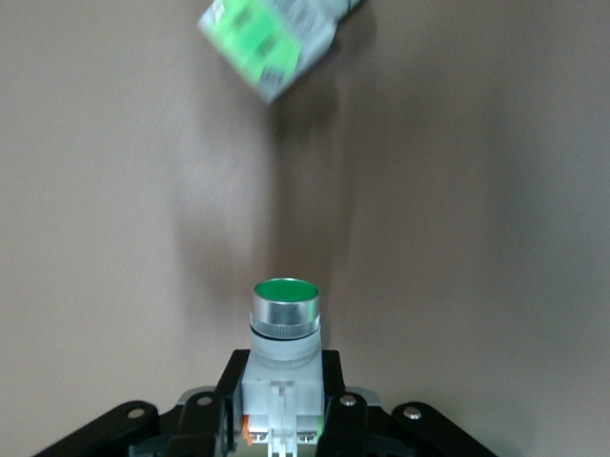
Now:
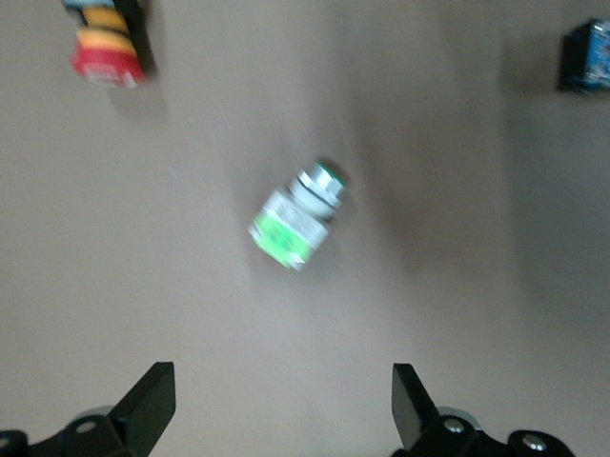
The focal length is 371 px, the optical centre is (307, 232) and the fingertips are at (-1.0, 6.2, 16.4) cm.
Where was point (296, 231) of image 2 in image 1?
[288, 24]
